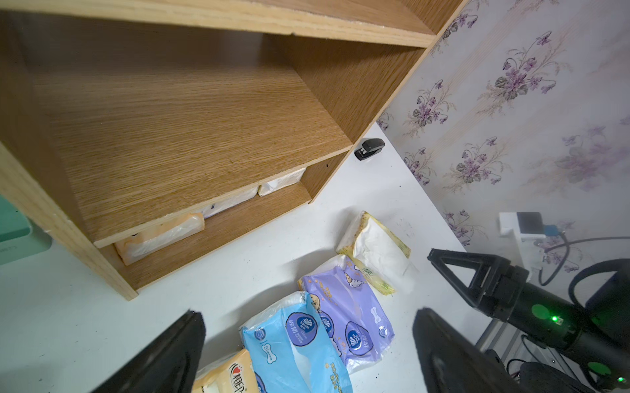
* **far object the surface at x=218, y=332 vs the surface at x=500, y=208:** surface at x=500, y=208
* **the surface at x=71, y=367 depth value (centimetres):** 23
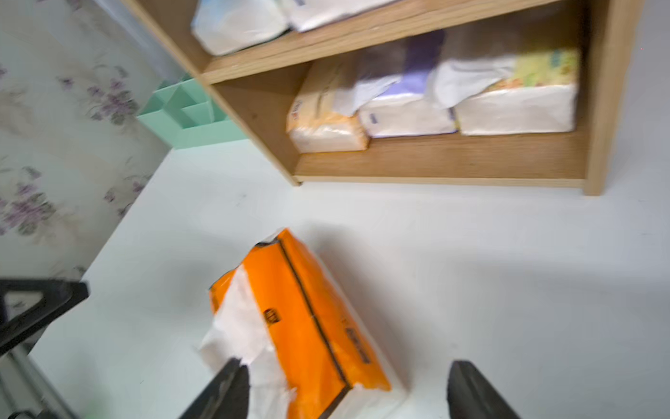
* **far object the surface at x=423, y=308 vs the surface at x=184, y=287:** surface at x=184, y=287
* **the surface at x=638, y=206 depth value (centimetres):** 23
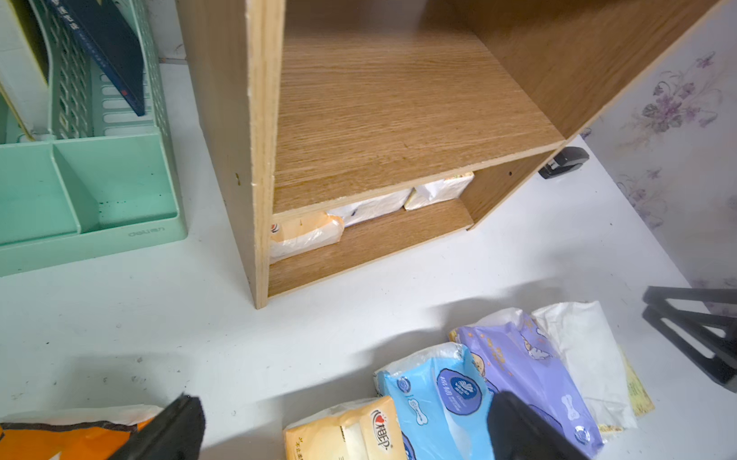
* **far object the surface at x=582, y=324 vs the surface at x=8, y=365:** surface at x=582, y=324
* **the surface at x=525, y=106 depth value (centimetres):** 33
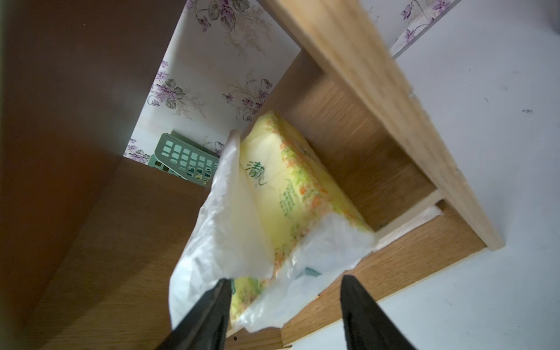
* **far object the surface at x=510, y=142 vs the surface at x=332, y=306:** surface at x=332, y=306
* **the surface at x=121, y=208 depth value (centimetres):** 28
